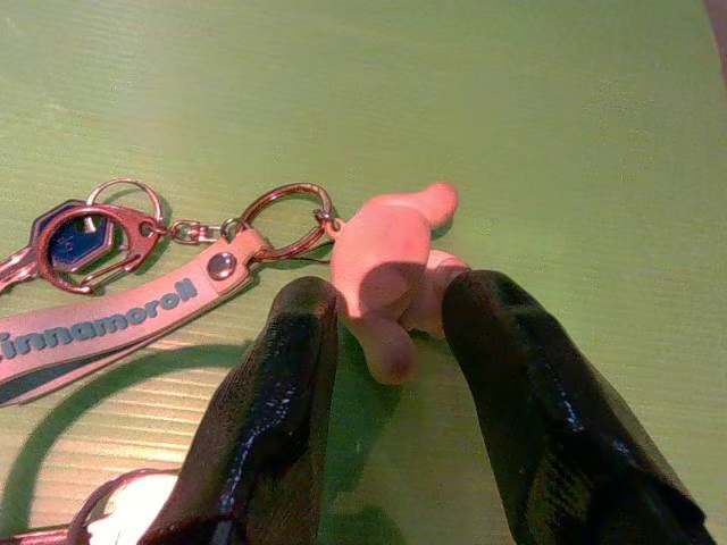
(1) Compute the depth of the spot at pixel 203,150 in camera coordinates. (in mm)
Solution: I'd estimate 134 millimeters.
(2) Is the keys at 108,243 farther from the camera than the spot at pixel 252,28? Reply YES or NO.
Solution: NO
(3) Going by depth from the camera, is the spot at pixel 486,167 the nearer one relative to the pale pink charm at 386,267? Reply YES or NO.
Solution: NO
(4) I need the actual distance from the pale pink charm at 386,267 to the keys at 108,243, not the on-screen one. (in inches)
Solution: I get 2.8 inches.
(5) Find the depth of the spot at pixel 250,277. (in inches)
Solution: Approximately 4.7 inches.
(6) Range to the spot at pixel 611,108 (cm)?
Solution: Roughly 17.4 centimeters.
